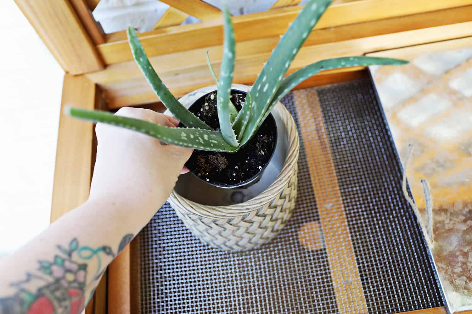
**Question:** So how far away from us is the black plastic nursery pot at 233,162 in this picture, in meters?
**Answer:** 0.514 m

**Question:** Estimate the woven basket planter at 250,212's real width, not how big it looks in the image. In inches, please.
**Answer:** 6.4 in

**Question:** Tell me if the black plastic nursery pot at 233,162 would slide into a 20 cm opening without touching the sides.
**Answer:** Yes

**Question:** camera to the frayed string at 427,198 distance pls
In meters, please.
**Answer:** 0.606 m

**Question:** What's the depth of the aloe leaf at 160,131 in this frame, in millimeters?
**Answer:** 368 mm

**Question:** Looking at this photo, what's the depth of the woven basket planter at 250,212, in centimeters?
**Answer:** 51.3 cm

